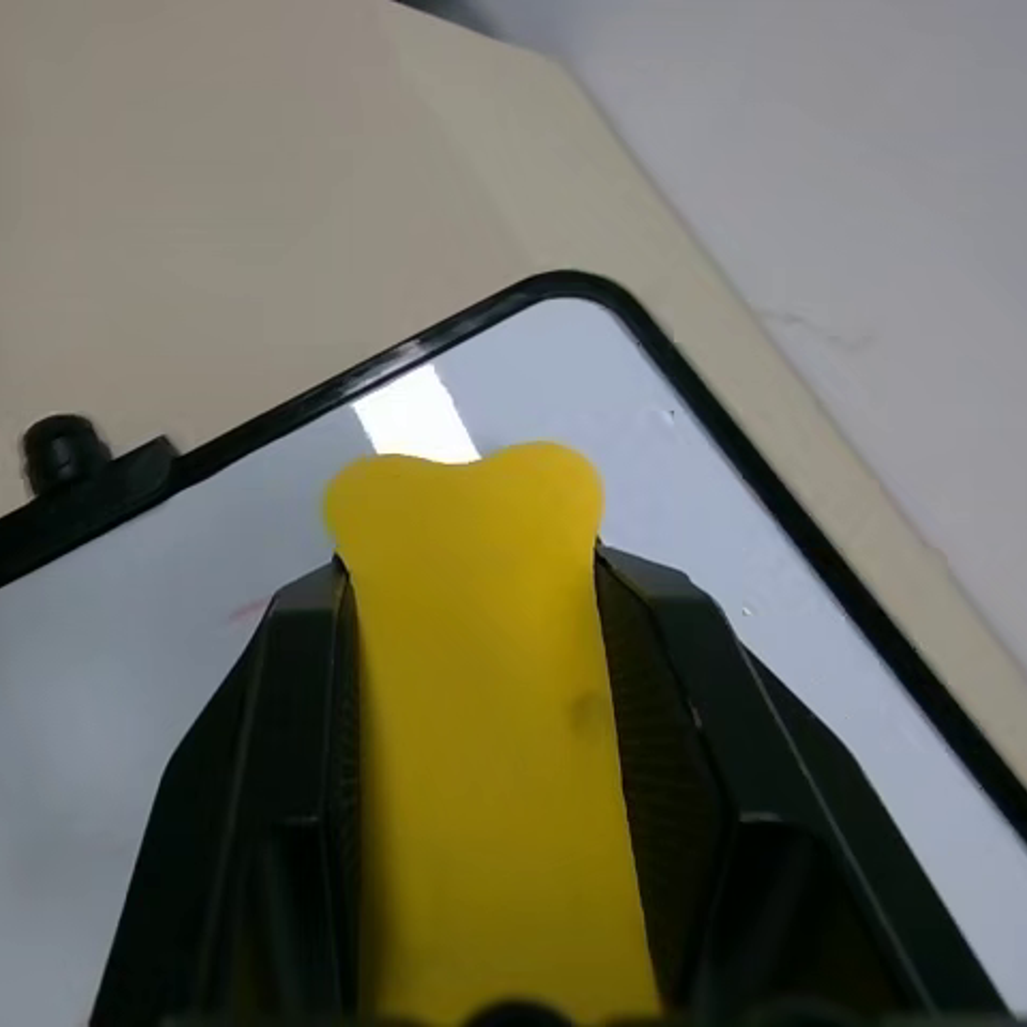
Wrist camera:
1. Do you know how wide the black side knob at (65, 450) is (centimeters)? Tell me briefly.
The breadth of the black side knob at (65, 450) is about 1.2 cm.
